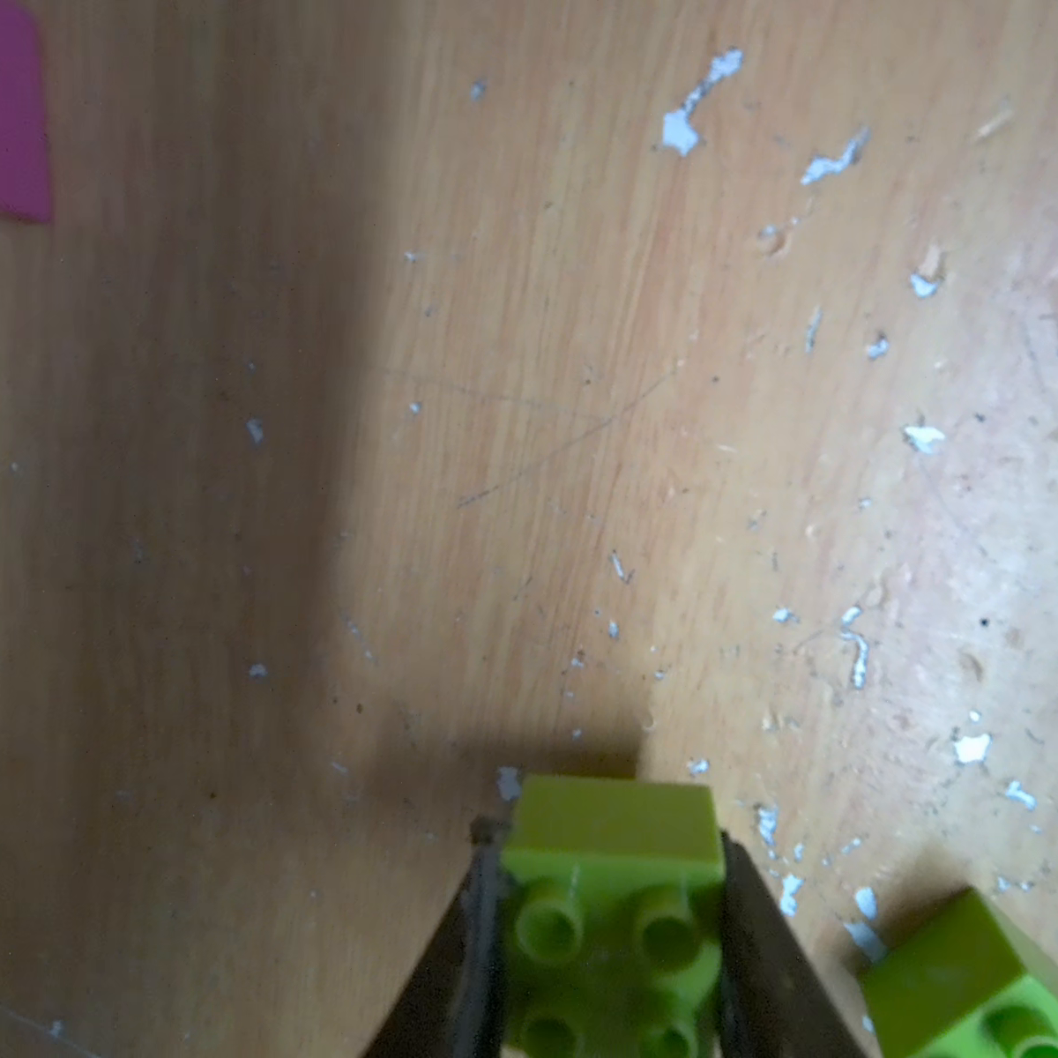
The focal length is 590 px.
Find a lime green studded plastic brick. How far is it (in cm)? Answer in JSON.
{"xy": [612, 850], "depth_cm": 8.0}
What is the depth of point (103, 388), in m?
0.111
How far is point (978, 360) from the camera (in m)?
0.098
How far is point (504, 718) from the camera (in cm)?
11.7
